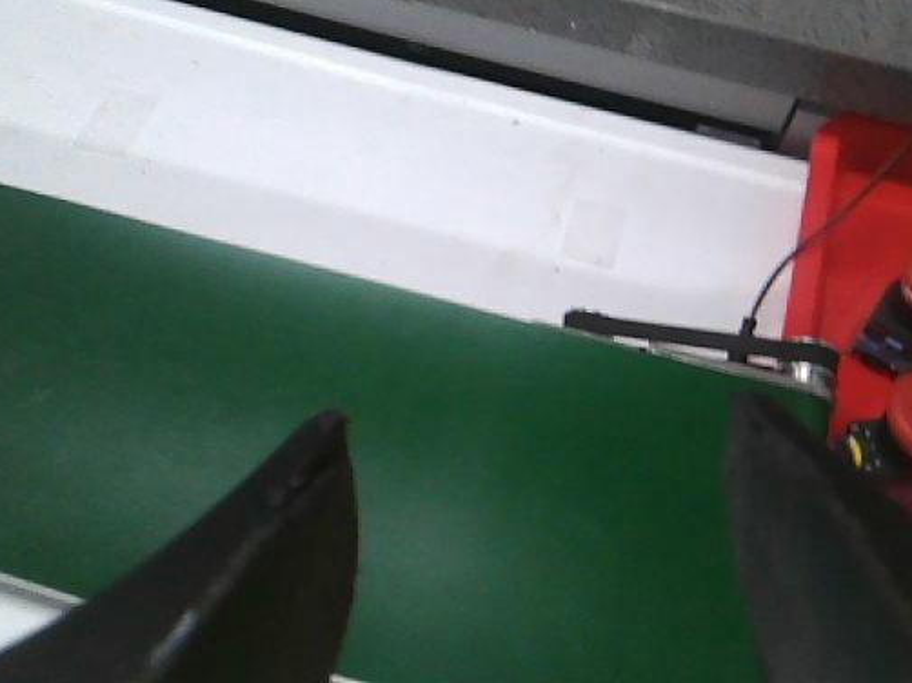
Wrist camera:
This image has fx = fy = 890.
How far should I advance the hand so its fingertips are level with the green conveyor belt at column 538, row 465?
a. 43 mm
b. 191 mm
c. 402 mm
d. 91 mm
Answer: b
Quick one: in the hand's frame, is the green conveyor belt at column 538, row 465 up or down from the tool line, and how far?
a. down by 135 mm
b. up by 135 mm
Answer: a
